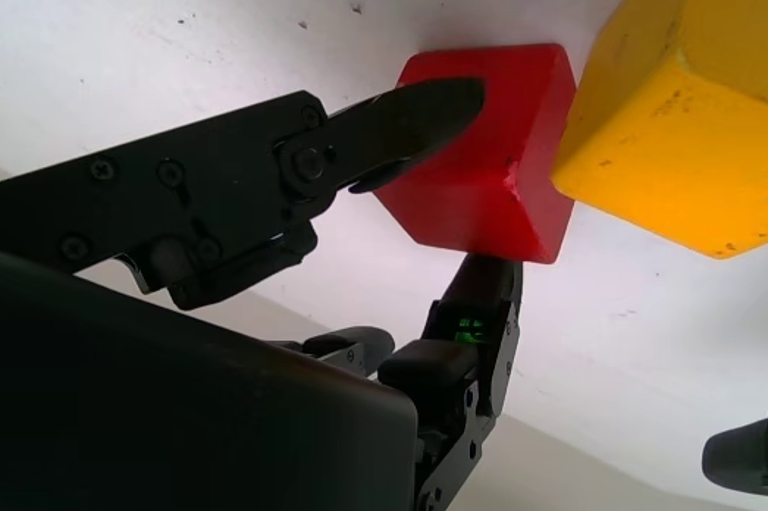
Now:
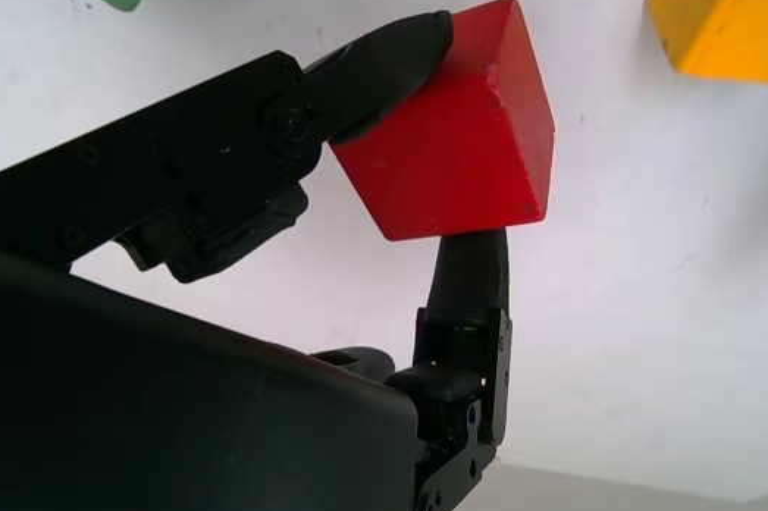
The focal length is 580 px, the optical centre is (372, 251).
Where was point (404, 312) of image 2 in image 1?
[330, 270]
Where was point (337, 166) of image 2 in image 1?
hidden
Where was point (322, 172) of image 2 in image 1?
hidden
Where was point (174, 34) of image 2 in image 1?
out of view
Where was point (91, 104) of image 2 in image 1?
out of view
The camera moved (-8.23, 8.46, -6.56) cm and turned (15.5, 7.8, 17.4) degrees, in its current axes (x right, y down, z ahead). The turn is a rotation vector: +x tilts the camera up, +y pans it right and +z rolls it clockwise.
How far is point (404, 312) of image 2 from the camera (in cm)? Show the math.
Match in image 1: (330, 270)
Lens distortion: small
Corrected for the turn = (330, 270) rotated by (-15.5, -7.8, -17.4) degrees = (279, 458)
Disparity in y = 458 − 312 = 146 px
Pixels from centre = 458 − 251 = 207 px
Depth = (focal length × move down − pixels from centre × move ahead) ÷ disparity = (580 × 8.46 − 207 × (-6.56)) ÷ 146 = (4906.8 − (-1357.92)) ÷ 146 = 6264.72 ÷ 146 = 42.9 cm
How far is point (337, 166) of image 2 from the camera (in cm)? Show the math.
Match in image 1: hidden, so can't triangulate
Depth ≈ 31.4 cm
